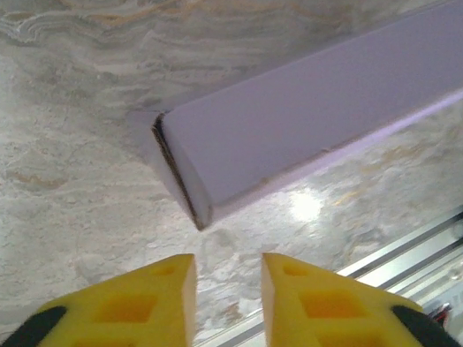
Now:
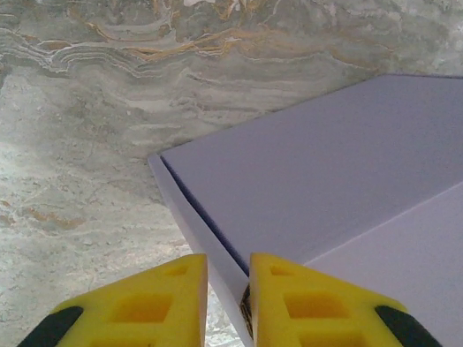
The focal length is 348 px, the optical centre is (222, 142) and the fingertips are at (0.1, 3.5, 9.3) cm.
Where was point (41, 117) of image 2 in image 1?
[15, 85]
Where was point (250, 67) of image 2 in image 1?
[213, 27]
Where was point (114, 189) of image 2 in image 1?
[91, 150]
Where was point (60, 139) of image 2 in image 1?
[35, 106]
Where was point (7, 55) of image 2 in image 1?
out of view
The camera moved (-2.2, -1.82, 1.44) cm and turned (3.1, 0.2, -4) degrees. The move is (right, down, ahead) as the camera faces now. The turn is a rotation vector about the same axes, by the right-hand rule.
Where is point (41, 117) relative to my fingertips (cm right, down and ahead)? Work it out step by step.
In image 1: (15, 85)
Lens distortion: small
Corrected for the turn = (15, 85) rotated by (-3.1, -0.2, 4) degrees = (19, 90)
Disparity in y = 90 − 117 = -27 px
Pixels from centre = 90 − 142 = -52 px
Depth = (focal length × move down − pixels from centre × move ahead) / disparity = (348 × (-1.82) − (-52) × 1.44) / (-27) = (-633.36 − (-74.88)) / (-27) = -558.48 / (-27) = 20.7 cm
Right of the camera = (x − centre x) × depth / focal length = (41 − 222) × 20.7 / 348 = -10.8 cm
Down from the camera = (y − centre y) × depth / focal length = (117 − 142) × 20.7 / 348 = -1.5 cm
Offset = (right, down, depth) − fingertips = (-10.8, -1.5, 20.7) − (0.1, 3.5, 9.3) = (-10.9, -5.0, 11.4) cm
If I closed now, would that point be between the fingertips? no
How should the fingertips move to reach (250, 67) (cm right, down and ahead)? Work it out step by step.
In image 1: (213, 27)
Lens distortion: small
Corrected for the turn = (213, 27) rotated by (-3.1, -0.2, 4) degrees = (219, 47)
Disparity in x = 219 − 250 = -31 px
Pixels from centre = 219 − 222 = -3 px
Depth = (focal length × move right − pixels from centre × move ahead) / disparity = (348 × (-2.2) − (-3) × 1.44) / (-31) = (-765.6 − (-4.32)) / (-31) = -761.28 / (-31) = 24.6 cm
Right of the camera = (x − centre x) × depth / focal length = (250 − 222) × 24.6 / 348 = 2.0 cm
Down from the camera = (y − centre y) × depth / focal length = (67 − 142) × 24.6 / 348 = -5.3 cm
Offset = (right, down, depth) − fingertips = (2.0, -5.3, 24.6) − (0.1, 3.5, 9.3) = (1.9, -8.8, 15.3) cm
If I closed now, would that point be between the fingertips? no
